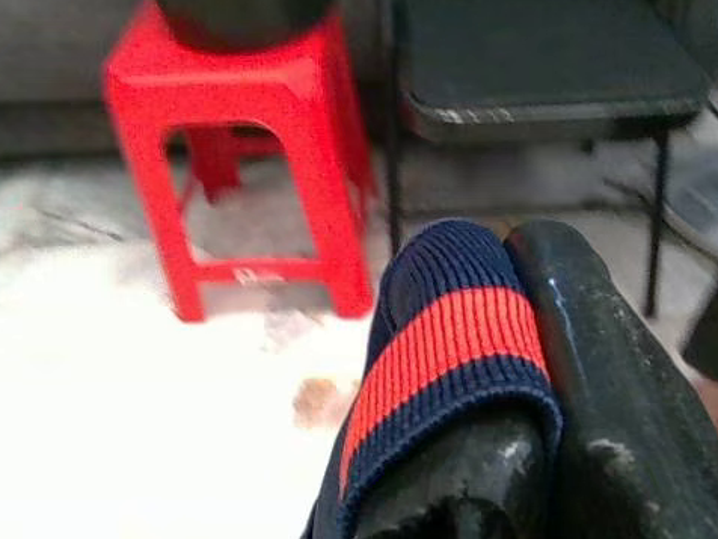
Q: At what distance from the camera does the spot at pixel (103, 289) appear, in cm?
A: 110.4 centimeters
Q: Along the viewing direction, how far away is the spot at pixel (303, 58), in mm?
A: 750 millimeters
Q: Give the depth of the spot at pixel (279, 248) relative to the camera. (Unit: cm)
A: 112.6 centimeters
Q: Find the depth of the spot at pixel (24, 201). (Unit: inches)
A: 50.4 inches
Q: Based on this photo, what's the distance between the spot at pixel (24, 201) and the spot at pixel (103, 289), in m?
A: 0.329 meters
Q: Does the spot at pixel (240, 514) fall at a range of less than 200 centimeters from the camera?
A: yes
